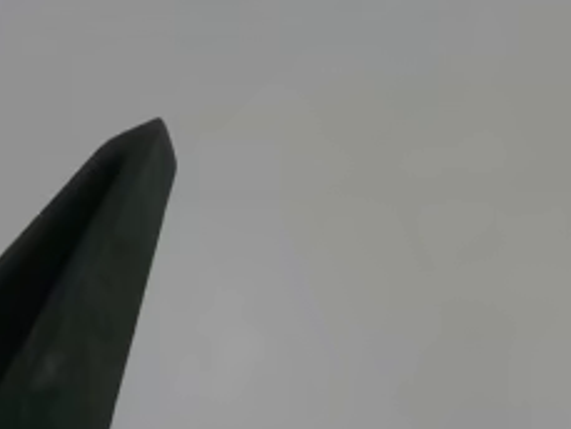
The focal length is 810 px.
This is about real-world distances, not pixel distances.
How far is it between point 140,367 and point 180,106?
13.9 cm

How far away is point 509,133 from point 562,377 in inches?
4.89

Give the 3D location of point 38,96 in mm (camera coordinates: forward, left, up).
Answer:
(391, 110, 55)

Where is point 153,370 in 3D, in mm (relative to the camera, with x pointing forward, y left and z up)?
(275, 41, -50)

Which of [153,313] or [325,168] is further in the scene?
[325,168]

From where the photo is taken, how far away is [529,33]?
15.36 inches

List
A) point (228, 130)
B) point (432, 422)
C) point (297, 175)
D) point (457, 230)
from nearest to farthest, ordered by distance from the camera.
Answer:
point (432, 422) → point (457, 230) → point (297, 175) → point (228, 130)

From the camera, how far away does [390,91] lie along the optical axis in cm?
36.7

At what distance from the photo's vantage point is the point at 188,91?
1.252ft

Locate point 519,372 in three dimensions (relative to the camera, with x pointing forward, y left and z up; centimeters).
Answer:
(25.5, -7.6, -5.1)

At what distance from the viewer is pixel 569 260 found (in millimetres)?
284

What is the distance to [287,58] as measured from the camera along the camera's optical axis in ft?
1.288

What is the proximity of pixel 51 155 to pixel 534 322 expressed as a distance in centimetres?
21.2

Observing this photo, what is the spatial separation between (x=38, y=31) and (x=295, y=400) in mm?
261

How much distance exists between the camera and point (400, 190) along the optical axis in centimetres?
32.0

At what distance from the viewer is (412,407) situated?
251mm

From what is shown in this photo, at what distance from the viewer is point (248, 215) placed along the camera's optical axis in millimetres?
320

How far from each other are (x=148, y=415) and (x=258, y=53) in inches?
7.78

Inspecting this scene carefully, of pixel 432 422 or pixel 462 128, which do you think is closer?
pixel 432 422

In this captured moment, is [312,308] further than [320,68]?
No

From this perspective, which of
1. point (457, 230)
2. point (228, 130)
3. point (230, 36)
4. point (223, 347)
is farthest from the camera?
point (230, 36)

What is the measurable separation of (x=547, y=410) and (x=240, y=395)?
9.7cm

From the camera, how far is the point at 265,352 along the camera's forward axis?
10.77 inches
